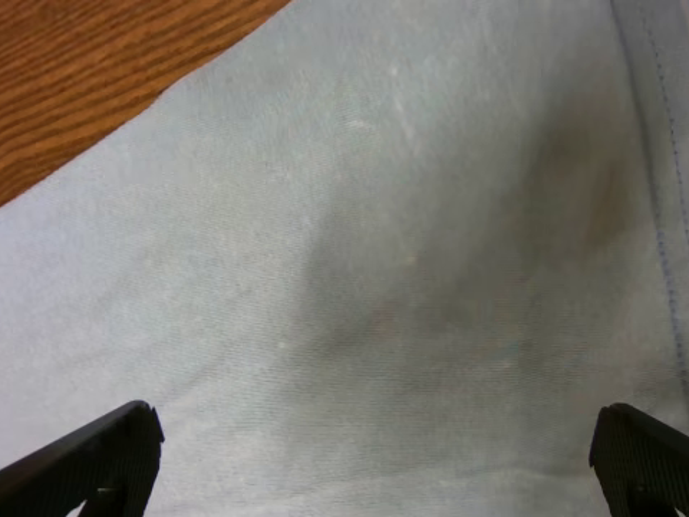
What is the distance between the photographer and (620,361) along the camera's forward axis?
0.132m

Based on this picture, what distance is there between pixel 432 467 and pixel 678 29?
14.9 centimetres

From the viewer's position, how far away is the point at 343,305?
0.156 meters

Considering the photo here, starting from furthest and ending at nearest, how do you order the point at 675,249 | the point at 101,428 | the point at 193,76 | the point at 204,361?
the point at 204,361, the point at 193,76, the point at 675,249, the point at 101,428

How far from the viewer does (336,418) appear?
0.167m

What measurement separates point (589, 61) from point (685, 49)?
0.022 m

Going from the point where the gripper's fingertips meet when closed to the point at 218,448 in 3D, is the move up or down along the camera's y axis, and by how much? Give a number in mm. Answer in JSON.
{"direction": "down", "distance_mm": 41}

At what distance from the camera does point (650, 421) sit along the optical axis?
78 millimetres

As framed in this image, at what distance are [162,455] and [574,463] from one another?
15.9cm

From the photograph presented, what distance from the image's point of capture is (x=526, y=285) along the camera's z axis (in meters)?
0.136

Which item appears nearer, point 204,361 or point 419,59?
point 419,59

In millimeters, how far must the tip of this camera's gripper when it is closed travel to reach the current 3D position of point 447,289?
61

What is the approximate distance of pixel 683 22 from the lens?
0.357ft

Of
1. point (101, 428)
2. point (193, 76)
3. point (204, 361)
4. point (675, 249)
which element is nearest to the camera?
point (101, 428)

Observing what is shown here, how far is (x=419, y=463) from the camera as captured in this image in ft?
0.527

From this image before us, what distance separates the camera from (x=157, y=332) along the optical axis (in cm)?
18.4

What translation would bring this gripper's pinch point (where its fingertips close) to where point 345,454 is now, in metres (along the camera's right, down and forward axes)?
(-0.006, 0.037, 0.075)

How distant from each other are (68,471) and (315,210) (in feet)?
0.323

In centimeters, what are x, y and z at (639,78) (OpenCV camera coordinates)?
(7.7, -4.7, 11.5)

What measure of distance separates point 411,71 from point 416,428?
0.115 metres

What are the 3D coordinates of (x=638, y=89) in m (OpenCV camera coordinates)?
(0.077, -0.044, 0.115)

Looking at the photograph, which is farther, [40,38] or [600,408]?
[40,38]

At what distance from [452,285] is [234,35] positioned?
0.340ft

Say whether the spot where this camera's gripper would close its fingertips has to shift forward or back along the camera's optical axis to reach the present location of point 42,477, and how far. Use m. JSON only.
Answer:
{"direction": "back", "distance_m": 0.028}

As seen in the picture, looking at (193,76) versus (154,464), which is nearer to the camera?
(154,464)

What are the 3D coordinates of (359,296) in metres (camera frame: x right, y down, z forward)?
(0.005, 0.012, 0.154)

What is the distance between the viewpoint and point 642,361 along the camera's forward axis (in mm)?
130
